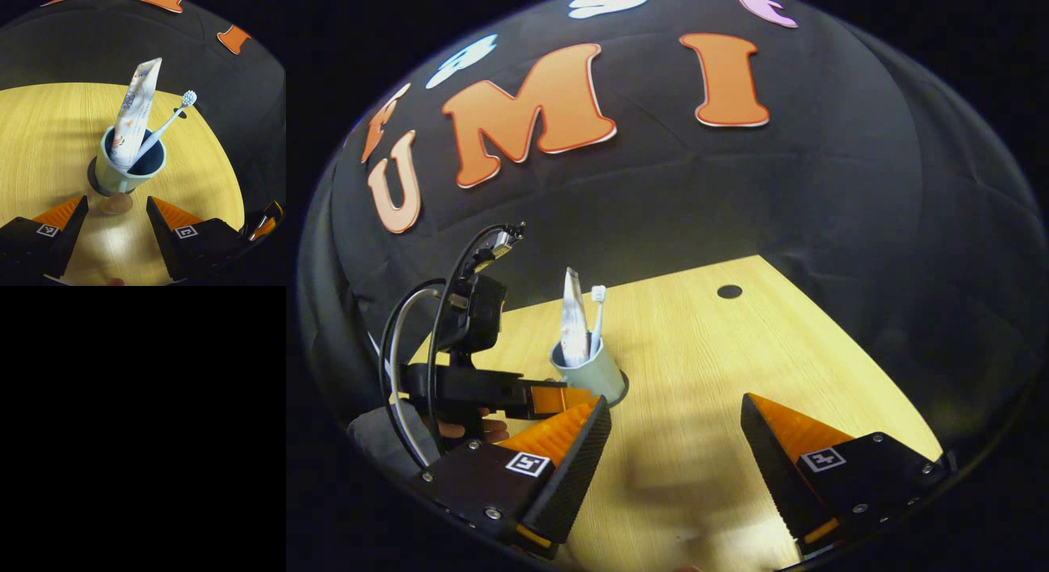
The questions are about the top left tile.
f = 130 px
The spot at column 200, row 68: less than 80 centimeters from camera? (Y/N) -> Y
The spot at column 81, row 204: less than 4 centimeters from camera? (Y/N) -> N
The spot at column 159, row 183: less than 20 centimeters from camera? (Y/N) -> N
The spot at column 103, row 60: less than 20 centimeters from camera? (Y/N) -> N
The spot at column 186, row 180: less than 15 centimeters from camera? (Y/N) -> N
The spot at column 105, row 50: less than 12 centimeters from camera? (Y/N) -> N
